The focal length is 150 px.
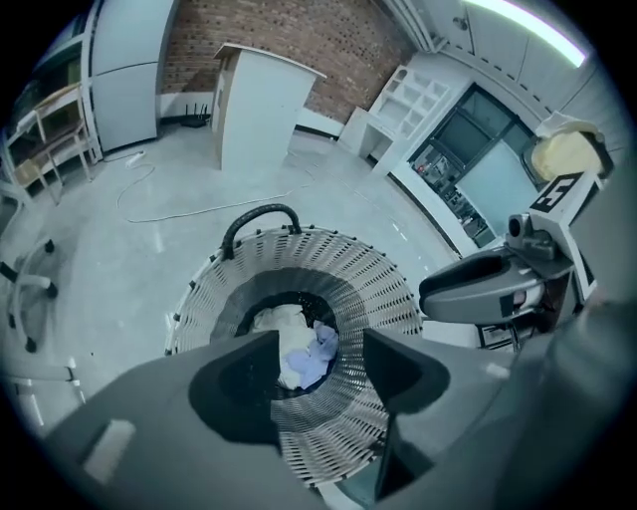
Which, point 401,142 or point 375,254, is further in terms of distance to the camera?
point 401,142

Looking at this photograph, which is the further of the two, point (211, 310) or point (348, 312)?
point (348, 312)

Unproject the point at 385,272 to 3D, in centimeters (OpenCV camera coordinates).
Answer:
(15.7, 3.5, 34.0)

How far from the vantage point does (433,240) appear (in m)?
1.795

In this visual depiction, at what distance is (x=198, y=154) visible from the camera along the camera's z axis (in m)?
0.787

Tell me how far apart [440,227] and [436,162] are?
4.071 ft

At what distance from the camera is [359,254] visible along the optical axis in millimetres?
328

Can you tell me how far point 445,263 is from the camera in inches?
63.11

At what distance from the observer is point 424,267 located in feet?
4.065

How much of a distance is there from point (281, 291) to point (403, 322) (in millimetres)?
339

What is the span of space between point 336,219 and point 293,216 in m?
0.826

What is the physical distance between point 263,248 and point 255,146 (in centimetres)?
93.8

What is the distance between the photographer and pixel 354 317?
422mm

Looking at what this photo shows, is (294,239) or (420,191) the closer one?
(294,239)

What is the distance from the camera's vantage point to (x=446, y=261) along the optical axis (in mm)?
1667

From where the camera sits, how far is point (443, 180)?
210.0 cm

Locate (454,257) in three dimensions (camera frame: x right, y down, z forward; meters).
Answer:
(2.194, -0.002, 1.970)

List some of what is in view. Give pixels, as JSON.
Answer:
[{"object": "dark loop handle", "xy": [262, 215]}]
